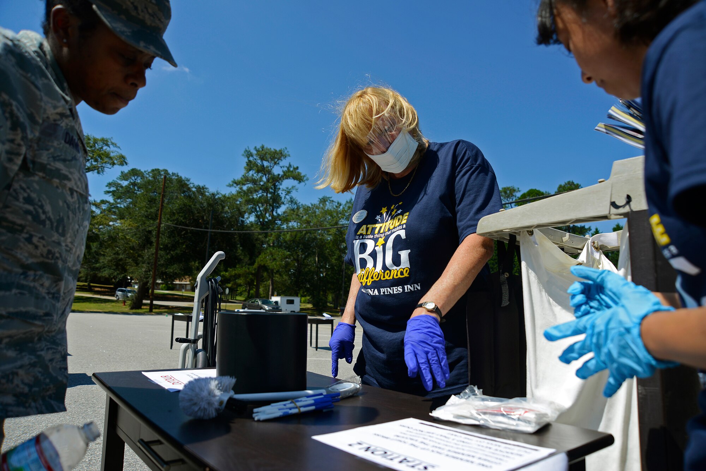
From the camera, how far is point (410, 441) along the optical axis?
0.81 meters

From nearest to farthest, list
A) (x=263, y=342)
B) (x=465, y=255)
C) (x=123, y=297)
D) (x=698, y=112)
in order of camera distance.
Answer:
(x=698, y=112) < (x=263, y=342) < (x=465, y=255) < (x=123, y=297)

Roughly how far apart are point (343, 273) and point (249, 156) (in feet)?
47.2

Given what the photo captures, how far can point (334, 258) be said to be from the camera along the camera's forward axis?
35.9 meters

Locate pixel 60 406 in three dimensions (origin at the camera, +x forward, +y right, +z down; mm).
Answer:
(871, -614, 358)

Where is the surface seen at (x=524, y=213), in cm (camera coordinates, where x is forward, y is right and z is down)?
(146, 60, -8)

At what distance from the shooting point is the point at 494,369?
1.52 meters

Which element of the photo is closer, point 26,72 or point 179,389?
point 26,72

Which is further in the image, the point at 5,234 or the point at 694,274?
the point at 5,234

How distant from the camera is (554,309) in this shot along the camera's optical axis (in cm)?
163

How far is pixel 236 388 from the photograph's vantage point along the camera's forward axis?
1072 mm

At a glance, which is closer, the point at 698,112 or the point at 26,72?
the point at 698,112

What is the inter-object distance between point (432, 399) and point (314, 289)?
1353 inches

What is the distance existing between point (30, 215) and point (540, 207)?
1389 mm

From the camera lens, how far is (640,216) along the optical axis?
3.55ft

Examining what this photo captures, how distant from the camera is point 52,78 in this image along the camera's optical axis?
860 millimetres

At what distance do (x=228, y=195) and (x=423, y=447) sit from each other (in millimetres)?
35500

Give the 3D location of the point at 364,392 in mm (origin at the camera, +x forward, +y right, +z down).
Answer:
(1322, 37, 501)

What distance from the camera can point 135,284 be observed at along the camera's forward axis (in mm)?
45969

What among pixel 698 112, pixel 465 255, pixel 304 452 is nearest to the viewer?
pixel 698 112

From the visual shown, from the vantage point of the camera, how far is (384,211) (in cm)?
187

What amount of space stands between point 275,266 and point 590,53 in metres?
32.2

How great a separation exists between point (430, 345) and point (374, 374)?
0.43 meters
